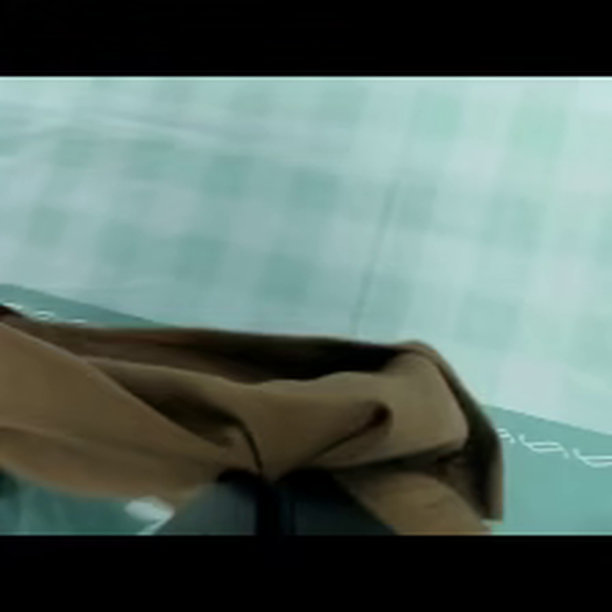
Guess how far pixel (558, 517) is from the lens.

431 mm

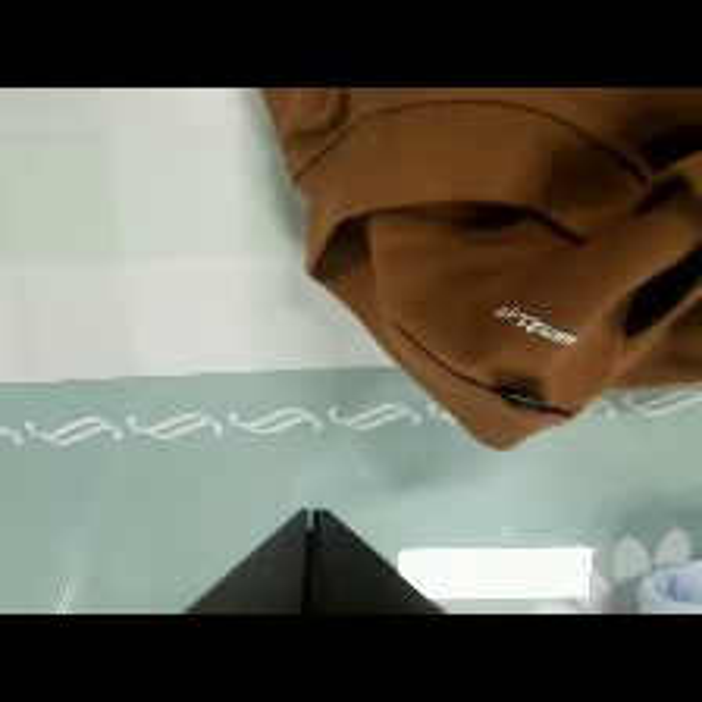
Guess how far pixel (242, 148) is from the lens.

235 mm

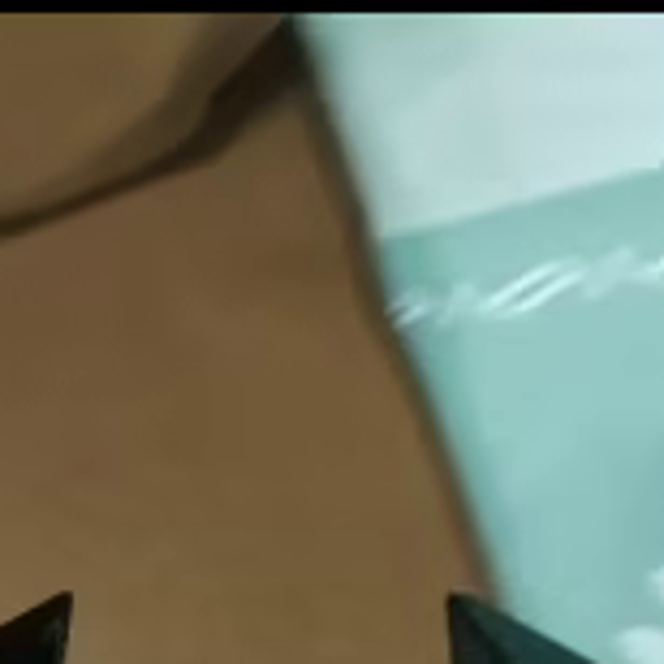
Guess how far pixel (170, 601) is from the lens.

310 mm

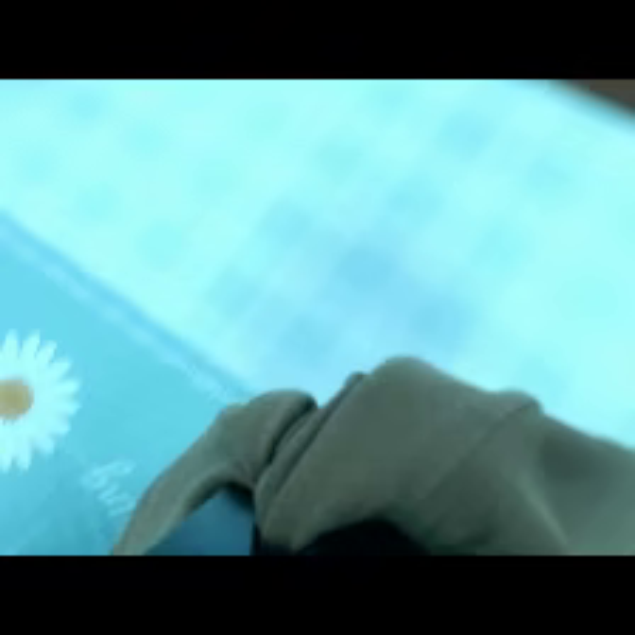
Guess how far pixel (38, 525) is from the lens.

517 mm

